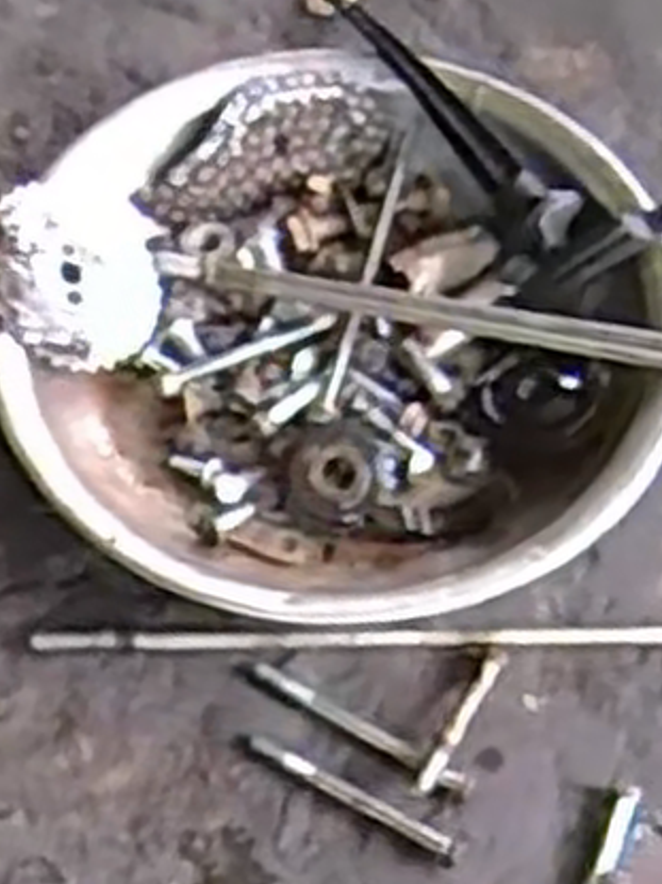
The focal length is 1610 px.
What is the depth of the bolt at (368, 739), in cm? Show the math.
Edge pixels: (248, 667), (468, 791)
True size ≈ 7.1 cm
Size in the image = sqrt((468 - 248)^2 + (791 - 667)^2) = 253 px
Depth = focal length * true size / size in the image = 1610 * 7.1 / 253 = 45.2 cm
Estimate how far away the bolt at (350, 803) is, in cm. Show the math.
Edge pixels: (240, 735), (455, 856)
True size ≈ 6.8 cm
Size in the image = sqrt((455 - 240)^2 + (856 - 735)^2) = 247 px
Depth = focal length * true size / size in the image = 1610 * 6.8 / 247 = 44.3 cm
